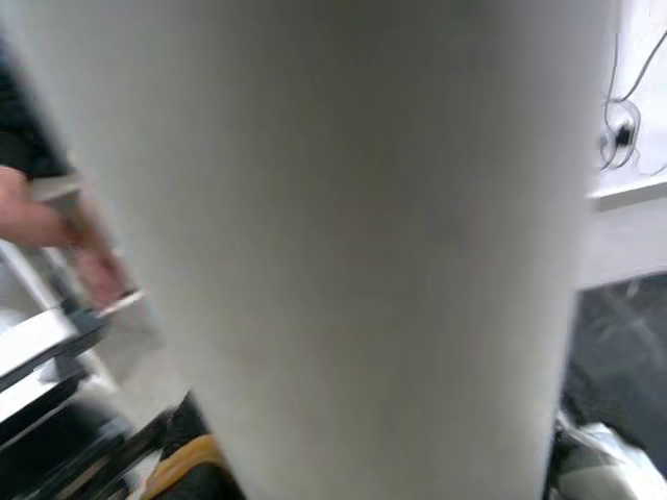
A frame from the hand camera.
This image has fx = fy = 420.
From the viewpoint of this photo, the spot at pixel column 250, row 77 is 0.041m away.
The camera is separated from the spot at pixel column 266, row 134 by 0.043m.
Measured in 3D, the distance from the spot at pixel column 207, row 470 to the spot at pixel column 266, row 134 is 0.050m.
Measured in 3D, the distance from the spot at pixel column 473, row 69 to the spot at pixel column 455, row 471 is 0.055m.
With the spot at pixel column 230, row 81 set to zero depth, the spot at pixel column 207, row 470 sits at 0.021m.
